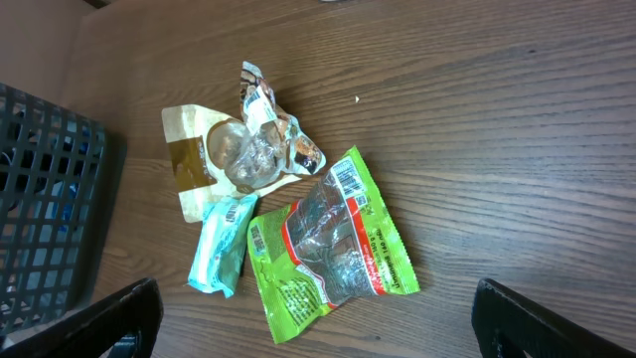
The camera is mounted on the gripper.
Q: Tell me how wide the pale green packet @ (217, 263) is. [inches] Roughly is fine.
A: Best guess: 2 in.
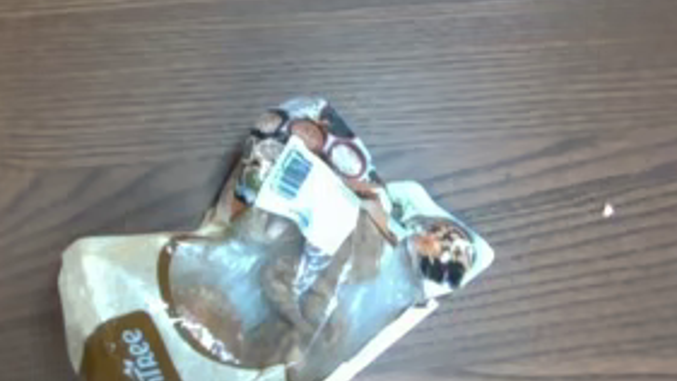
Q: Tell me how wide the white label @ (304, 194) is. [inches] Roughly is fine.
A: Best guess: 1 in.
